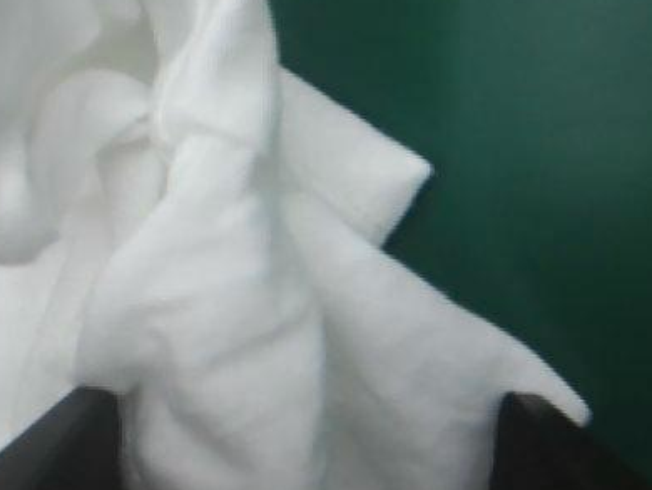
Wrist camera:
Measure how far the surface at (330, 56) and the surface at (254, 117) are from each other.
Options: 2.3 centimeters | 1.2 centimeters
2.3 centimeters
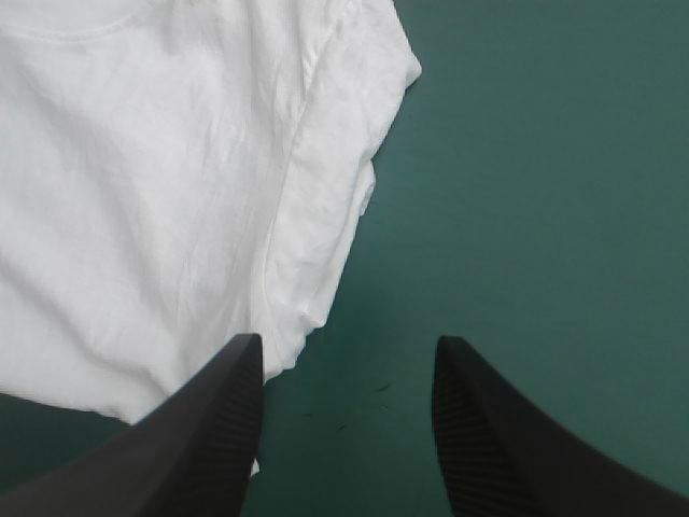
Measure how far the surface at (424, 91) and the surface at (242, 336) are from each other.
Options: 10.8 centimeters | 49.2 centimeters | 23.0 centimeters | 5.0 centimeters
23.0 centimeters
